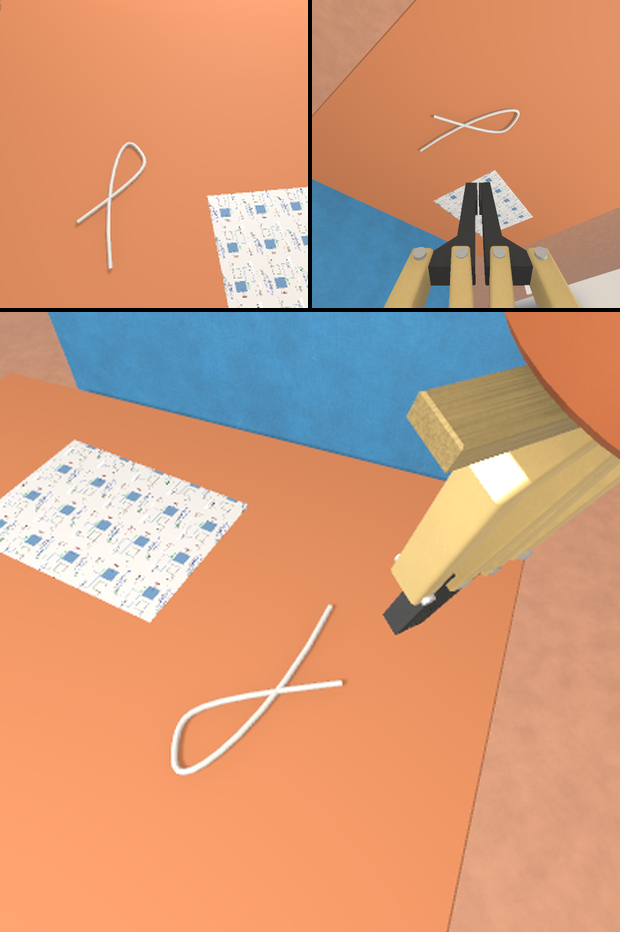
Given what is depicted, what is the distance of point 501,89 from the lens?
37.9 cm

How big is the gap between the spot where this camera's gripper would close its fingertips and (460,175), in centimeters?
40.6

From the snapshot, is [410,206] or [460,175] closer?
[460,175]

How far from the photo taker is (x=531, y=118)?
426mm

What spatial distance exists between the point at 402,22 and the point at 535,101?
10.86 inches

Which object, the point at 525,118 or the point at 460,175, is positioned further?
the point at 460,175

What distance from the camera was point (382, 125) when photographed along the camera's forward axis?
1.351 feet

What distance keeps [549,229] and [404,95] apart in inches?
28.29

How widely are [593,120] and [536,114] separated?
0.142 meters

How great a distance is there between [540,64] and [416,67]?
0.222 metres

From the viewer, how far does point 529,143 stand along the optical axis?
0.472m

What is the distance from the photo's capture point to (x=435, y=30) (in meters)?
0.309

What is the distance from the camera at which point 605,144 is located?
0.492 metres

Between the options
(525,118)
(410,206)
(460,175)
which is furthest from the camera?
(410,206)

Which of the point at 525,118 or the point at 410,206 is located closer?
the point at 525,118

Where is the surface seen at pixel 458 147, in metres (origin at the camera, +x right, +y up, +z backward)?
(-0.018, 0.014, -0.464)

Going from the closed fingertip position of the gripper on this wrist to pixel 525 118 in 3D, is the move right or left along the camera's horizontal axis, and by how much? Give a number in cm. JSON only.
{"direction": "right", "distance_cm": 12.3}

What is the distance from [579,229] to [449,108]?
8.356 feet

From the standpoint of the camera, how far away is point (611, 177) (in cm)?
57.9

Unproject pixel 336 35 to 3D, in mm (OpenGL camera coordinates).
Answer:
(-574, 527, -898)

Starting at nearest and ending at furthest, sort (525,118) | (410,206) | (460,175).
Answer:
(525,118)
(460,175)
(410,206)

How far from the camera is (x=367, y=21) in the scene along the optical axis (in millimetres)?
870

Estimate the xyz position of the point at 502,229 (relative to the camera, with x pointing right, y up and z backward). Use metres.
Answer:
(0.136, -0.283, -0.729)

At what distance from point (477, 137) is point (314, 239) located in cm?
52.4

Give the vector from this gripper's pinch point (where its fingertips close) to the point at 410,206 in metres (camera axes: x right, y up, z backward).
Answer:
(-0.173, -0.135, -0.473)

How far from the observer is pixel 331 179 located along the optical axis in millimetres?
499
